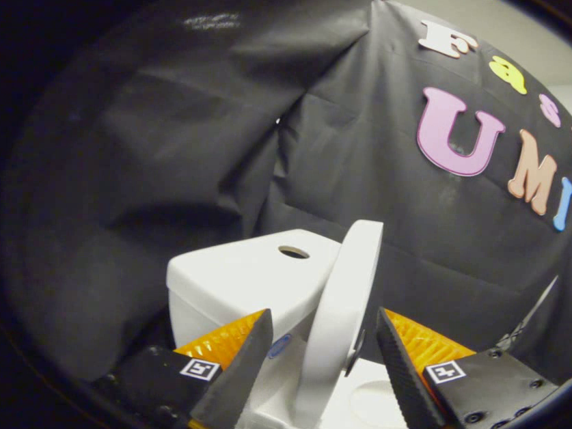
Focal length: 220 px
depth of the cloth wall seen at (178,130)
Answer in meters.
Maybe 0.258 metres.
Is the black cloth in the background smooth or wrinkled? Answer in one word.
Wrinkled
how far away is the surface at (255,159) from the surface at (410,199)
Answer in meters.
0.429 metres or so.
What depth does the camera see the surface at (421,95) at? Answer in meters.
Somewhere near 0.506 metres.
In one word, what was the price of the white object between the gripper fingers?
Unknown
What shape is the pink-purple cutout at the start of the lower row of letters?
The letter U
